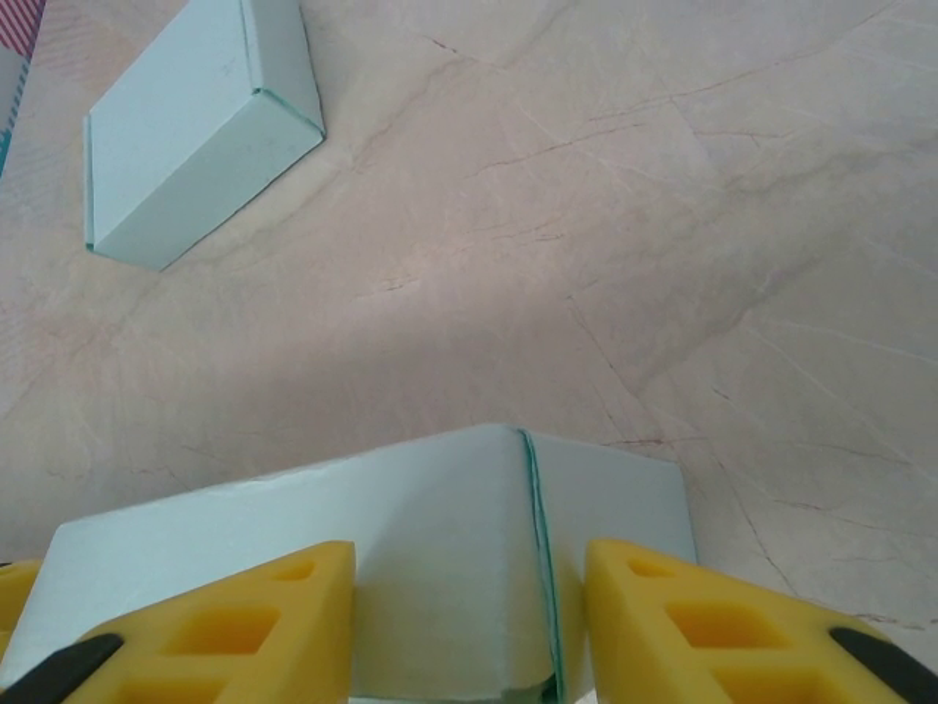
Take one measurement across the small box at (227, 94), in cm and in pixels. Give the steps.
Real span ~ 16.3 cm
Endpoints: (85, 212), (304, 31)
Apparent span = sqrt((304 - 85)**2 + (212 - 31)**2) = 284 px
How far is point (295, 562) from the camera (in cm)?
8.2
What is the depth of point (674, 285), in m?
0.18
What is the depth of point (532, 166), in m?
0.22
